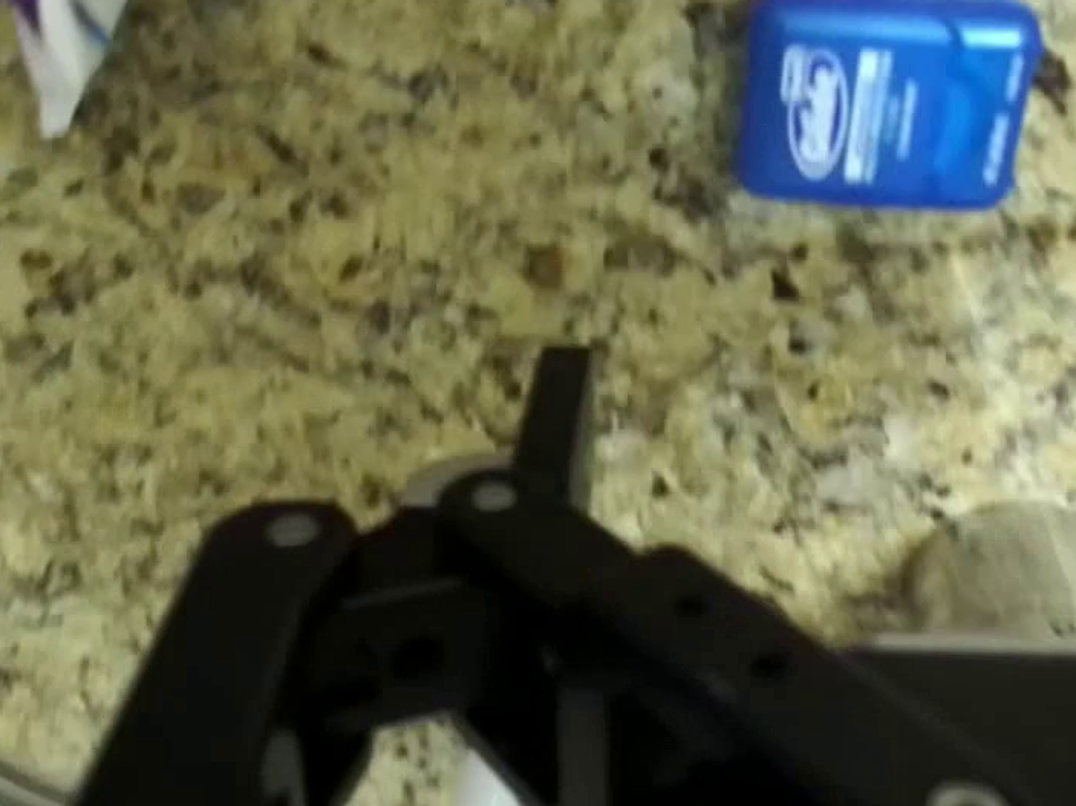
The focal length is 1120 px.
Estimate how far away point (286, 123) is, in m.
0.214
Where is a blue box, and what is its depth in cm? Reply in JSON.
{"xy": [888, 71], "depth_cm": 18.1}
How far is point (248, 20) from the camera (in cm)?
20.5
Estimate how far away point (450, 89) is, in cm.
21.0
